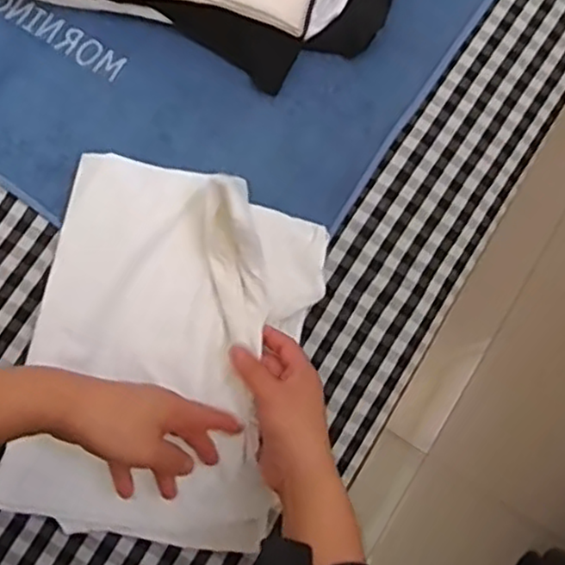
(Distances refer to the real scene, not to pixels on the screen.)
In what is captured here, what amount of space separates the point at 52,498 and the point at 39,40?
0.430 m

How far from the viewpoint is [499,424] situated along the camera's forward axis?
1.376m

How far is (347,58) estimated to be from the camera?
0.678 metres

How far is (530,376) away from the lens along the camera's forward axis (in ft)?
4.428

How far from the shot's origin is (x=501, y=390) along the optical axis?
4.536ft

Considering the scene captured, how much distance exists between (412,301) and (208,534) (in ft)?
0.913

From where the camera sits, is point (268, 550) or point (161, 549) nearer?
point (268, 550)

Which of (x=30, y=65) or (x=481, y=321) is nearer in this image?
(x=30, y=65)

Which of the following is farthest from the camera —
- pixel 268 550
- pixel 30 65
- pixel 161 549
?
pixel 30 65

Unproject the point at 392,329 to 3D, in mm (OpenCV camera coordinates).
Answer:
(103, 44, 647)

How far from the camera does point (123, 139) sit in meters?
0.632

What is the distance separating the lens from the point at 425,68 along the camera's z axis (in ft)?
2.232

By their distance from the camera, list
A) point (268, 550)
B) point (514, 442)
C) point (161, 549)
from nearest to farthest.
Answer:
1. point (268, 550)
2. point (161, 549)
3. point (514, 442)

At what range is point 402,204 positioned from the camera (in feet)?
2.150

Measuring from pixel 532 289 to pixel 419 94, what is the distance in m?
0.819

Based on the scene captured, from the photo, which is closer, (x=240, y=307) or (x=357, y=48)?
(x=240, y=307)

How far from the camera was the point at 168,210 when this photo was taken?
1.968ft

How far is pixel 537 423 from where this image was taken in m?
1.321

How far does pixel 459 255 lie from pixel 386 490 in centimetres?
86.4

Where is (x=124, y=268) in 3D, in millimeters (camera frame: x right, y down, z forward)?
(-136, -12, 589)

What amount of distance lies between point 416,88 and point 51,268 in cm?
38.4

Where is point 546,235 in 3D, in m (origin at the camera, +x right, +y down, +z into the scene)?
(0.538, -0.095, 1.424)

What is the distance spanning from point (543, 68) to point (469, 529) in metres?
0.971
